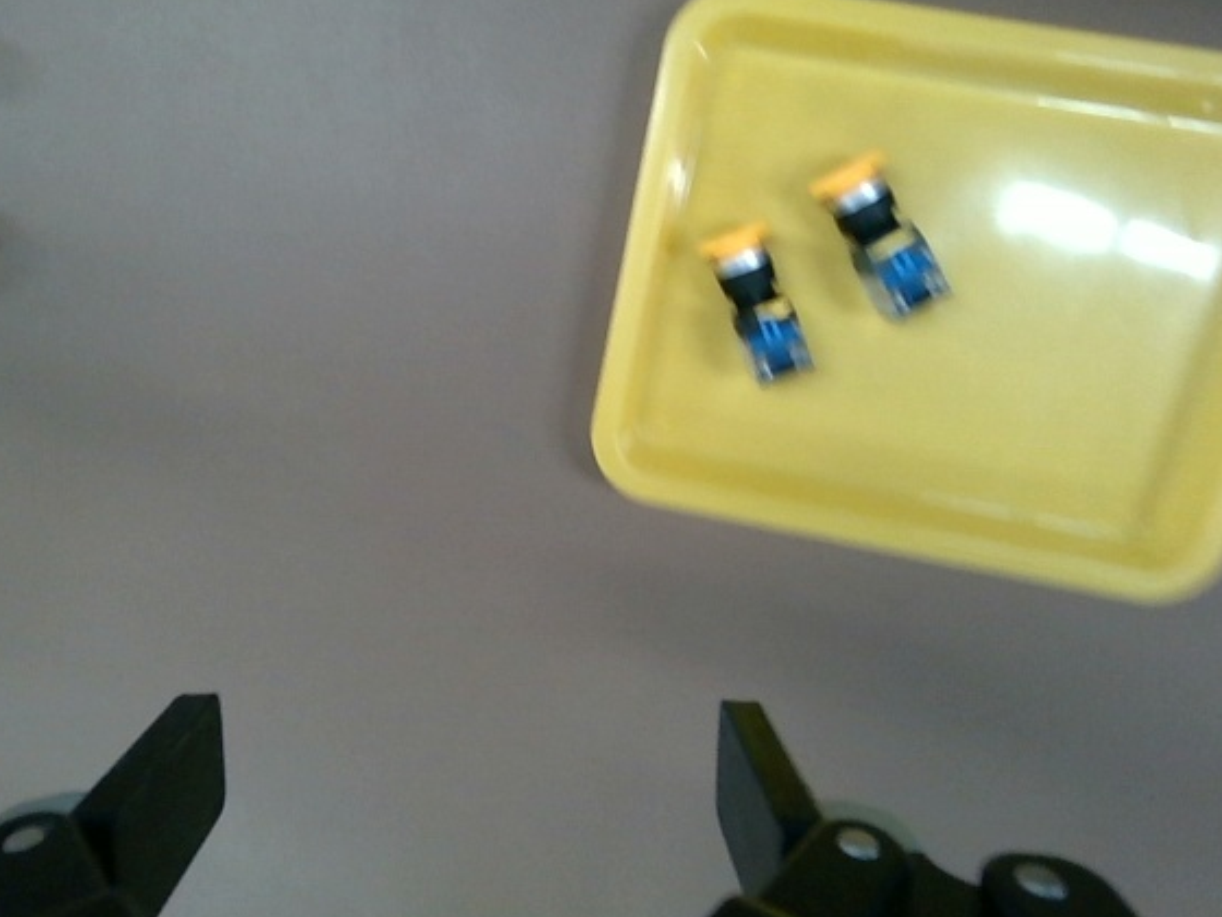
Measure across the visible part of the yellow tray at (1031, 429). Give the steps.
Actual size ≈ 27.0 cm
Edge pixels: (898, 551), (987, 17)
Apparent size = √((987 - 898)² + (551 - 17)²) = 541 px
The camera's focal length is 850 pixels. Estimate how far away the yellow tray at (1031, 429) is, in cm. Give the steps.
Distance = focal length · actual size / apparent size = 850 · 27.0 / 541 = 42.4 cm
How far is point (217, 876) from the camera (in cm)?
57.4
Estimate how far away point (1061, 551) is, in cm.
44.8
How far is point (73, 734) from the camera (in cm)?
56.6
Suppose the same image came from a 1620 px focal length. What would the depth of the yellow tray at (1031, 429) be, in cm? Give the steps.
Distance = focal length · actual size / apparent size = 1620 · 27.0 / 541 = 80.9 cm
